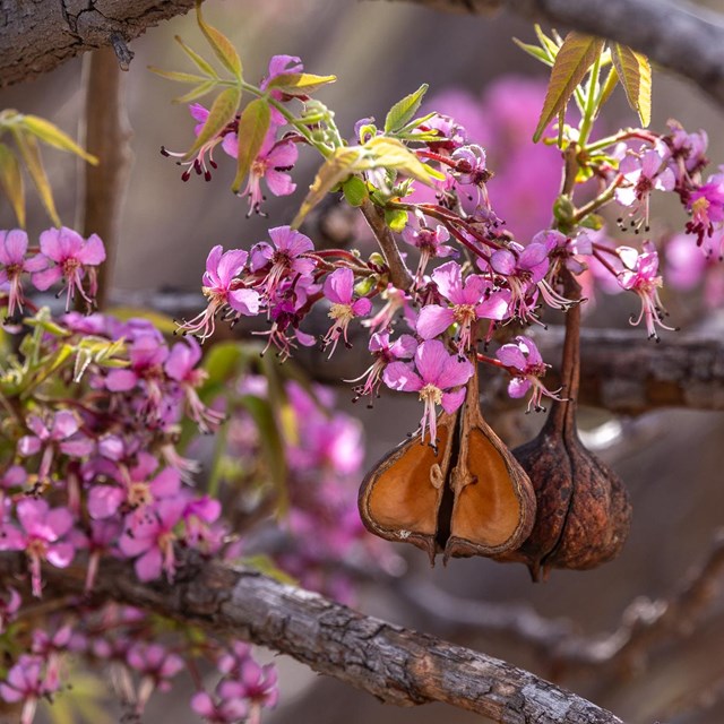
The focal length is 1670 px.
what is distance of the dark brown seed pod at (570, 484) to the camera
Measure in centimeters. around 51.4 cm
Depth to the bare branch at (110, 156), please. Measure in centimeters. around 70.3 cm
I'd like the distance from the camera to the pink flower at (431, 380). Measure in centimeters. around 49.2 cm
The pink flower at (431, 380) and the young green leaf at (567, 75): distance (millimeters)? around 103 mm
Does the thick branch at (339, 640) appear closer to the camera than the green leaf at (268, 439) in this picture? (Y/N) Y
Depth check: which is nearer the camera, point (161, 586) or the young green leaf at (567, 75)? the young green leaf at (567, 75)
